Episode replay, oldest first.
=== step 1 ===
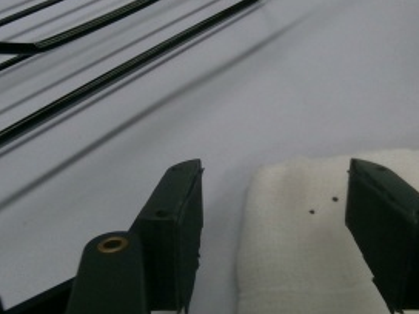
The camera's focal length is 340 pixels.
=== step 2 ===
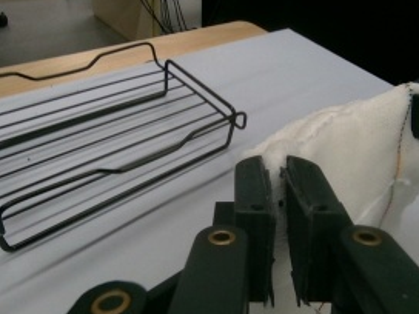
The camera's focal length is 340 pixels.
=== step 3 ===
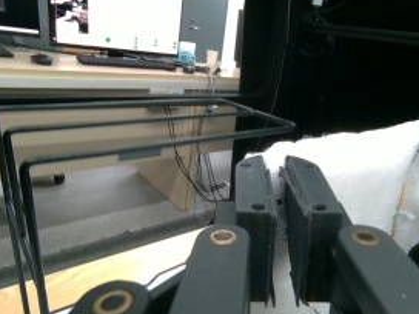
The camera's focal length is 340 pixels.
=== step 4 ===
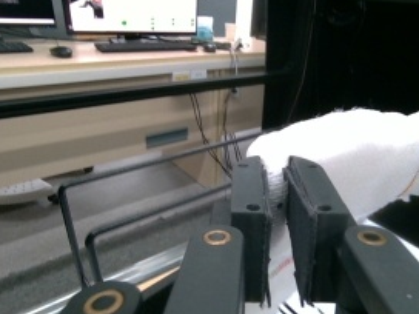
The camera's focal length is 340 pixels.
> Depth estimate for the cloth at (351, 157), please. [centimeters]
12.1
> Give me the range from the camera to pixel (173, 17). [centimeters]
167.5
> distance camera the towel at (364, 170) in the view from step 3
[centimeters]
14.1
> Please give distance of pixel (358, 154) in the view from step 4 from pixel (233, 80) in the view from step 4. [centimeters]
111.8
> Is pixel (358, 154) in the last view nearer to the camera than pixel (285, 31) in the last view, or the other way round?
pixel (358, 154) in the last view
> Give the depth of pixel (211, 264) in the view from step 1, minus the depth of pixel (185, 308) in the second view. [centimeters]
7.9
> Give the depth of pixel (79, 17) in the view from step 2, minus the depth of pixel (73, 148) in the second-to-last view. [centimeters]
53.4
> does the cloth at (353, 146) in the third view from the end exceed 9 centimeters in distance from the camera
yes
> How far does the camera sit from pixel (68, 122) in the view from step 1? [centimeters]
15.0
